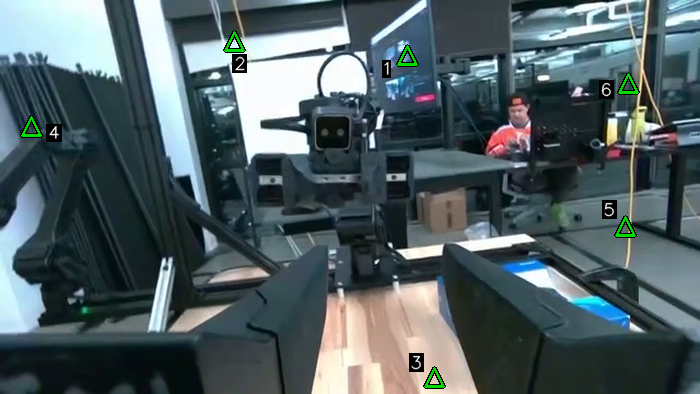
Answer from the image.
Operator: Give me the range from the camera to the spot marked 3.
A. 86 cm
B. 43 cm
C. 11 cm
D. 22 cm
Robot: B
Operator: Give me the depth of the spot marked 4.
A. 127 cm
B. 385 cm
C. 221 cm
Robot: C
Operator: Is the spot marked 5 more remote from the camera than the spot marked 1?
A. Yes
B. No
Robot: A
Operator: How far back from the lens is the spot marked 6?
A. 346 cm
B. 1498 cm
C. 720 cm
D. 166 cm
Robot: A
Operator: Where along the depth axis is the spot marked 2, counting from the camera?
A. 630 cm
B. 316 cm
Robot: B
